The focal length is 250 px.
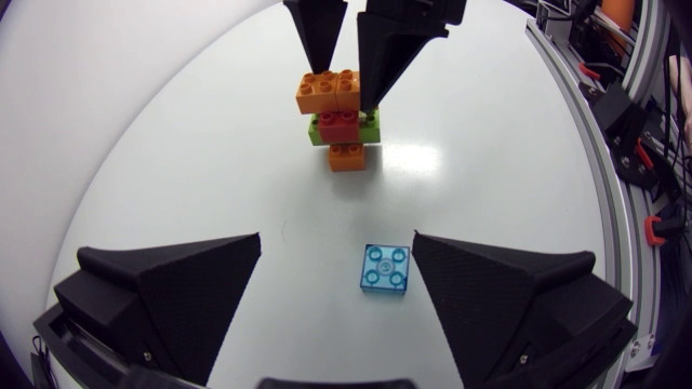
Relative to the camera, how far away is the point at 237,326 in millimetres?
162

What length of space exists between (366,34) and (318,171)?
142 mm

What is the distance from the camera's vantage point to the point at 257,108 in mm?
326

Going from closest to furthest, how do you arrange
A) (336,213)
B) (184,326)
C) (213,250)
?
1. (184,326)
2. (213,250)
3. (336,213)

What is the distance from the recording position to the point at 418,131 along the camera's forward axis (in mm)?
241

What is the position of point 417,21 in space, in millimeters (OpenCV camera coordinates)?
(43, -81, 104)

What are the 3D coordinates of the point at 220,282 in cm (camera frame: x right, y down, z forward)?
(-3.9, 3.6, 7.1)

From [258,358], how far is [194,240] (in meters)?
0.137

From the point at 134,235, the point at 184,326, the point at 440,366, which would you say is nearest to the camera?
the point at 184,326

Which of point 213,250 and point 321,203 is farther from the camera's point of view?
point 321,203

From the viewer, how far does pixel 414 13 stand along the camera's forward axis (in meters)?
0.101

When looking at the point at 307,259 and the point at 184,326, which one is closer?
the point at 184,326

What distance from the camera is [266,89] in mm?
354

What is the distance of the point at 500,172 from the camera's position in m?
0.193

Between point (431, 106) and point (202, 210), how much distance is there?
0.926ft

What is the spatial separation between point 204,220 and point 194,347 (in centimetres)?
20.2

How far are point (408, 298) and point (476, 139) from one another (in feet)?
0.553

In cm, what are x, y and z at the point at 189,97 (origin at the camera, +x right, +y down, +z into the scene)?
(-29.3, -15.8, 41.6)

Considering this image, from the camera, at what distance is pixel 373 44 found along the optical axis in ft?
0.406

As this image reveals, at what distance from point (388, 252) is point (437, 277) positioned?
7.8 centimetres

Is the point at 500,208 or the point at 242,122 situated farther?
the point at 242,122

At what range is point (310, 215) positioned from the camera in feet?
0.691

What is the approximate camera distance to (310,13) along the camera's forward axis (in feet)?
0.505
